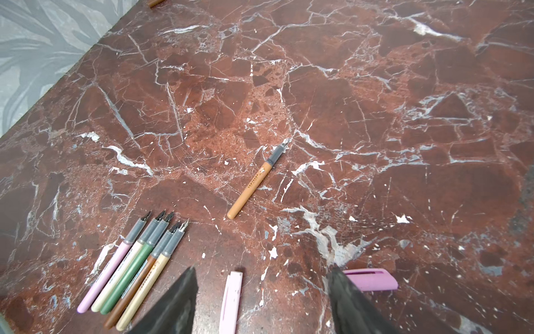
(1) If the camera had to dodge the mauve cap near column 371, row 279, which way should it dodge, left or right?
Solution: Left.
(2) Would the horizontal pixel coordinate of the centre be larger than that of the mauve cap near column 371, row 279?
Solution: No.
